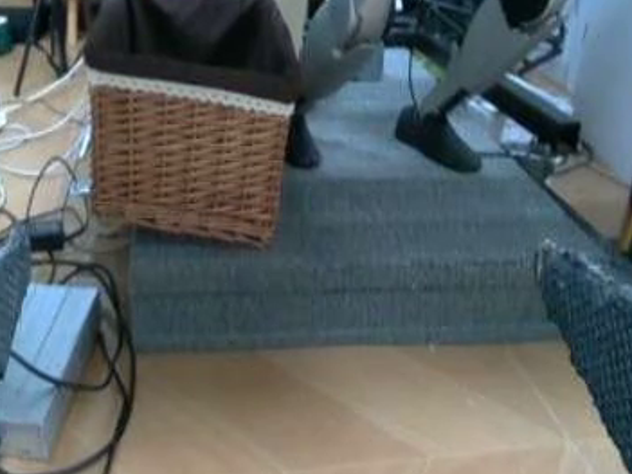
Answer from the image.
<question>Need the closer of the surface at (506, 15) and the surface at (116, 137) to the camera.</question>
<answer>the surface at (116, 137)</answer>
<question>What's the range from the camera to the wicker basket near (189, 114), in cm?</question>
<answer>83.0 centimeters</answer>
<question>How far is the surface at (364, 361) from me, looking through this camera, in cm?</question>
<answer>94.5 centimeters</answer>
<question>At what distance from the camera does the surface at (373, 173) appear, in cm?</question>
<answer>116.6 centimeters</answer>
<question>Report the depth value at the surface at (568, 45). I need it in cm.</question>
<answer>203.3 centimeters</answer>
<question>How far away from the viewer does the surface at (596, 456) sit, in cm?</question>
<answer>85.6 centimeters</answer>
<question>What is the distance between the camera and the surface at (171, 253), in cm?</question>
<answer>88.3 centimeters</answer>
